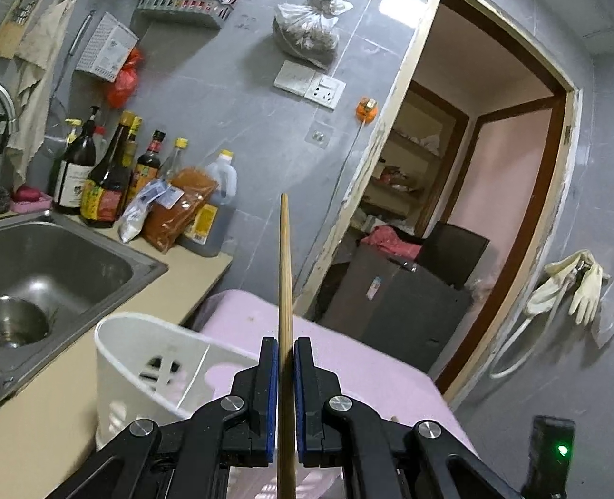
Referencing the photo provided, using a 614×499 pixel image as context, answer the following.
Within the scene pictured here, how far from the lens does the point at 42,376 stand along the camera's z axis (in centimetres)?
16.9

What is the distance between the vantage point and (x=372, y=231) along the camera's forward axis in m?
1.930

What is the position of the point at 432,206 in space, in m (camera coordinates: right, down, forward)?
(0.918, -0.322, 1.984)

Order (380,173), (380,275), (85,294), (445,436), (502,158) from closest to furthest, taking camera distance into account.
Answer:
(445,436) → (85,294) → (380,275) → (502,158) → (380,173)

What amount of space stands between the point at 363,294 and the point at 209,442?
1365 millimetres

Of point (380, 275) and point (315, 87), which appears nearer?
point (315, 87)

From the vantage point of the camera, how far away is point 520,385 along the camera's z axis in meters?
0.753

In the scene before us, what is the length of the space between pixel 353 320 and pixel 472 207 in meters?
1.034

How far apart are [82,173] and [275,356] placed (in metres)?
0.668

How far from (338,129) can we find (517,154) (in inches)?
49.40

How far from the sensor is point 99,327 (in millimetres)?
137

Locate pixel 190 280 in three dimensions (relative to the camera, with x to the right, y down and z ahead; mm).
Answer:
(-222, 57, 522)

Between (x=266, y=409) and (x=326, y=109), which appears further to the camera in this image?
(x=326, y=109)

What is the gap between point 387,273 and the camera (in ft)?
4.073

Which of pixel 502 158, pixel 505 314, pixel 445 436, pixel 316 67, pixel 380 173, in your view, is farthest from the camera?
pixel 380 173

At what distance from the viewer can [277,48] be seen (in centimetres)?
65.4

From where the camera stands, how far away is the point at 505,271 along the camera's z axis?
944 millimetres

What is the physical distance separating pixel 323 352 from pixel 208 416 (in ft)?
1.429

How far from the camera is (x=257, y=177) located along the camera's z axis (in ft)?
2.396

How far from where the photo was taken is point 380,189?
2.062 metres

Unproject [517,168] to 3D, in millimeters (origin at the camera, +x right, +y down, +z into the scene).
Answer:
(1148, -461, 1241)

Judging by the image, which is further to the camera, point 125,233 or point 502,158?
point 502,158

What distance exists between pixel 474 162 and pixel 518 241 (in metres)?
1.030
